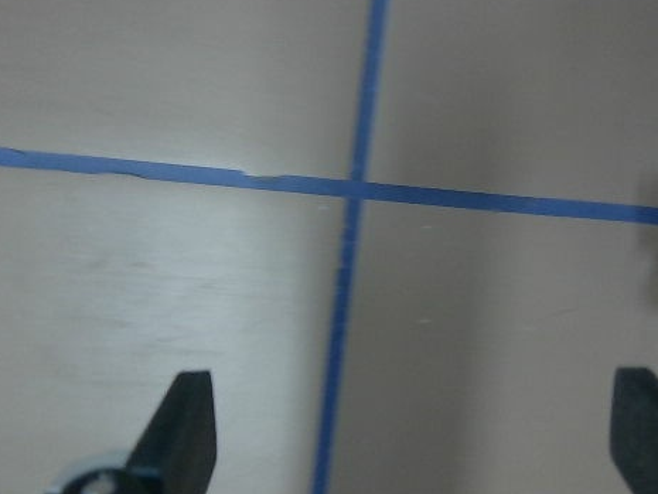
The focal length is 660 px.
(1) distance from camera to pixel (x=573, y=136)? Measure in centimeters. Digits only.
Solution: 36.7
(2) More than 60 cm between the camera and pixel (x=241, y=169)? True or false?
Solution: false
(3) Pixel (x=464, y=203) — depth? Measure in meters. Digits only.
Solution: 0.376
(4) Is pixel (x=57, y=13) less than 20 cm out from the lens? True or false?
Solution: false
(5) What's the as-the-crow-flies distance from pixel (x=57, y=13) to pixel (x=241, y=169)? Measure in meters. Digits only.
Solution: 0.129
